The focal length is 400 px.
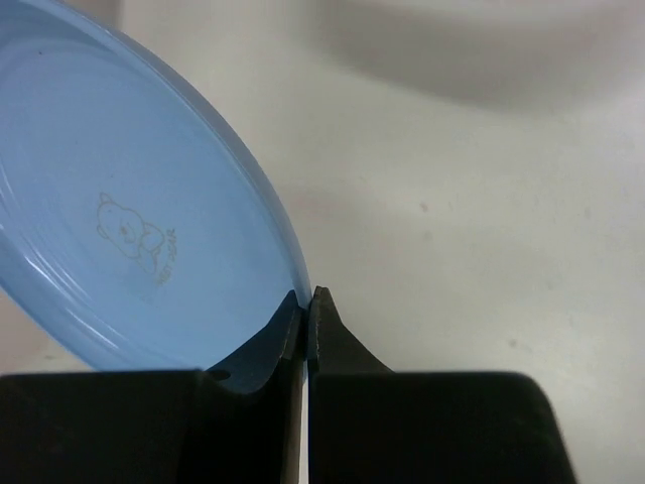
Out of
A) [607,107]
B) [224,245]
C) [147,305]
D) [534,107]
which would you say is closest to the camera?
[224,245]

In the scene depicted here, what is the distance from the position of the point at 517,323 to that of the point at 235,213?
0.959 ft

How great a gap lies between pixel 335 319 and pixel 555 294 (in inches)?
11.38

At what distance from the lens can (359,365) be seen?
7.7cm

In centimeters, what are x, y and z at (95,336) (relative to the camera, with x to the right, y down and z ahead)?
(-11.9, 4.7, 20.5)

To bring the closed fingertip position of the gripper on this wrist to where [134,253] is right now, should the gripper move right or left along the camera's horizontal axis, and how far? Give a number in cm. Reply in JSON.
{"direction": "left", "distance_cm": 8.1}

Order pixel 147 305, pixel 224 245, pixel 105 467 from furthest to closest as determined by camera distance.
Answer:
1. pixel 147 305
2. pixel 224 245
3. pixel 105 467

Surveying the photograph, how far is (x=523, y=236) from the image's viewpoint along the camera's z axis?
33.4 cm

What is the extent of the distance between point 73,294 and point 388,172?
0.29 metres

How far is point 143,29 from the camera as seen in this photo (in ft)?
1.90

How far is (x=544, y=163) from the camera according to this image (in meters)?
0.32

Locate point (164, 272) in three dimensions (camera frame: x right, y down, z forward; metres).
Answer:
(-0.072, 0.013, 0.179)

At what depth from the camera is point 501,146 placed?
0.34m

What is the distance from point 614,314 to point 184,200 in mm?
326

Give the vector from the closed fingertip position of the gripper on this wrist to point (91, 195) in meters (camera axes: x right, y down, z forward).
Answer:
(-0.096, -0.041, 0.023)

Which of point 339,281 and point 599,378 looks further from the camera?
point 339,281

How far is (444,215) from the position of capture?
14.54 inches

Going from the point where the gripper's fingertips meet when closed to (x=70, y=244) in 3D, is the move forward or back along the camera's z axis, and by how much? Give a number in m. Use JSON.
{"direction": "forward", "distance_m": 0.040}

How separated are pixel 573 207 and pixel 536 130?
68 mm

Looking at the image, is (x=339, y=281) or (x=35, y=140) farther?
(x=339, y=281)

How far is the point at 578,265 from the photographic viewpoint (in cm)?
31.5

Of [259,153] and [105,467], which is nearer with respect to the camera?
[105,467]

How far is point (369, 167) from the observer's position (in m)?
0.40

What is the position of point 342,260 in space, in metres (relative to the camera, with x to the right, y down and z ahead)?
(0.019, 0.017, 0.438)

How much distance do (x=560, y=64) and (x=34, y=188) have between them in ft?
1.18

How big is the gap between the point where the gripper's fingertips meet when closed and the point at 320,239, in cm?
30.1

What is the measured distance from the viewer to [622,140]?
0.955 ft
